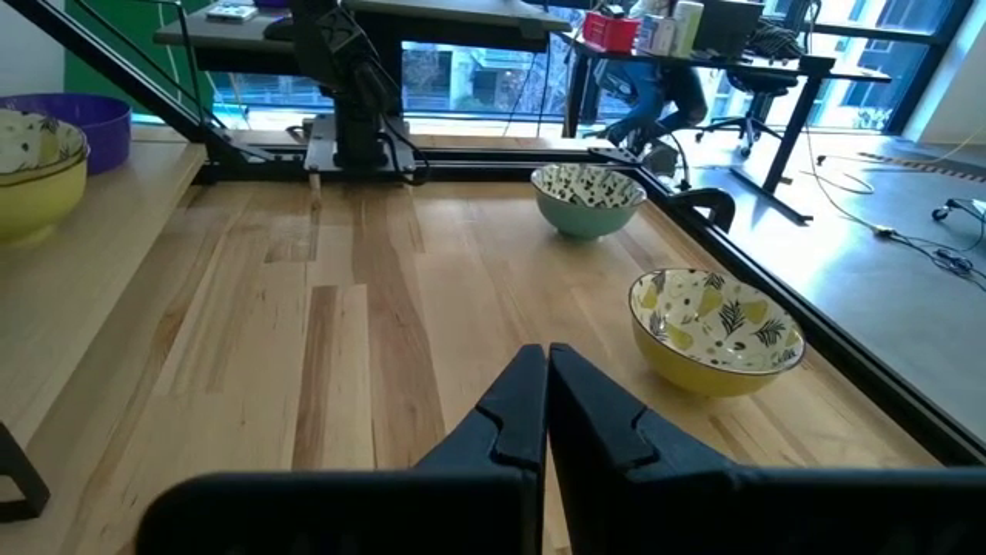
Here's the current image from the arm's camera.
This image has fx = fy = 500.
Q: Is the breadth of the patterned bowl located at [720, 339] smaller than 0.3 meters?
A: yes
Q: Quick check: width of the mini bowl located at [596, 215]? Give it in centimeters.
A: Something like 11.1 centimeters.
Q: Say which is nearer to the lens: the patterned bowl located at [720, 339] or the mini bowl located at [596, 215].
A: It looks like the patterned bowl is nearer.
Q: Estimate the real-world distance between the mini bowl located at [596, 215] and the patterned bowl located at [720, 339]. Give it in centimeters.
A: Somewhere around 17.3 centimeters.
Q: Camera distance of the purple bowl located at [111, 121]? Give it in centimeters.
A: Maybe 43.4 centimeters.
